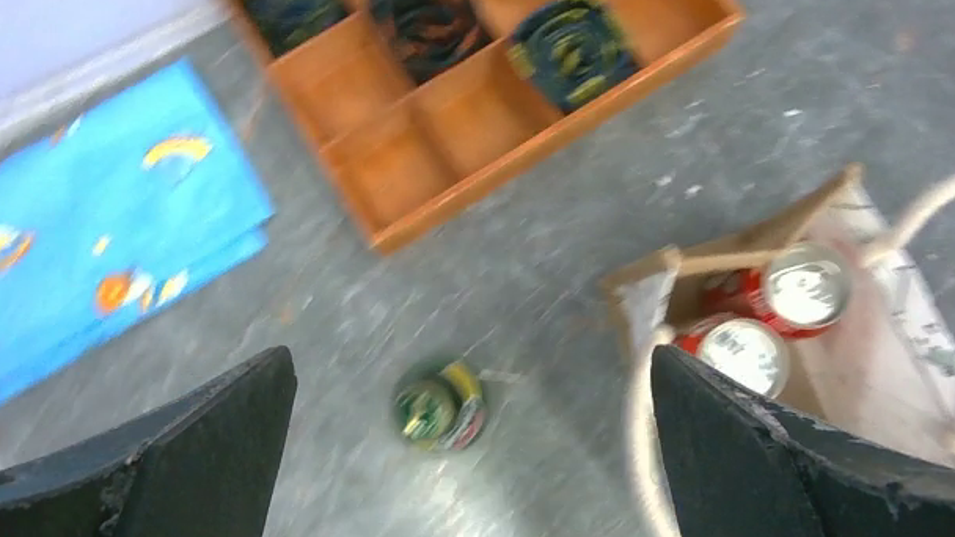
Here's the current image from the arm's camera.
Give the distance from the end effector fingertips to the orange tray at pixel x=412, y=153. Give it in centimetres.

39.2

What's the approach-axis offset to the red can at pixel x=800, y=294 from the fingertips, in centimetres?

14.9

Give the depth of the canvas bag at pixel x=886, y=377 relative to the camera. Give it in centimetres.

38.3

